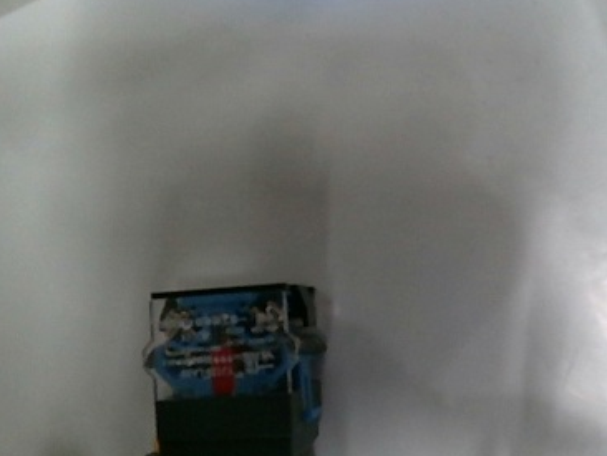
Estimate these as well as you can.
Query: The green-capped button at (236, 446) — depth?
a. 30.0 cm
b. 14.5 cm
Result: b
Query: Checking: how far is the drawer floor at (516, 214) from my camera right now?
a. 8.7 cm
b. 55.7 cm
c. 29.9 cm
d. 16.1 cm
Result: d
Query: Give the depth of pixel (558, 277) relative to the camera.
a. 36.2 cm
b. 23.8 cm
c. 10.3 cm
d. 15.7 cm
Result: d
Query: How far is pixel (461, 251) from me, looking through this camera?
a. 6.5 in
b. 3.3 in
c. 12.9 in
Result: a
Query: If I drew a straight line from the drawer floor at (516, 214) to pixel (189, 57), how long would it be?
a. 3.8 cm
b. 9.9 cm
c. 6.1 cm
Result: b
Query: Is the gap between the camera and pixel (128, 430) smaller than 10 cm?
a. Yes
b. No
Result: b
